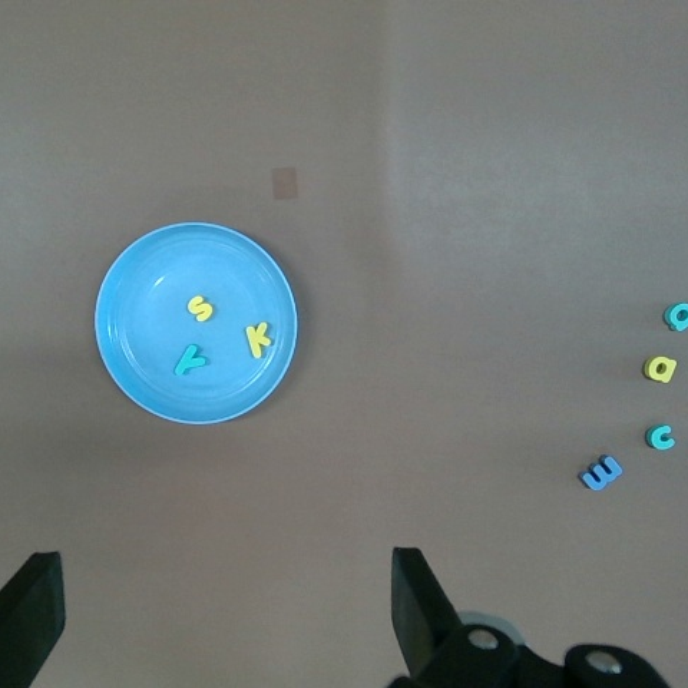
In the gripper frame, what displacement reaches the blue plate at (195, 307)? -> 6.0 cm left; 7.0 cm up; 39.7 cm forward
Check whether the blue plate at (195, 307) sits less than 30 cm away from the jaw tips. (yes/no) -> no
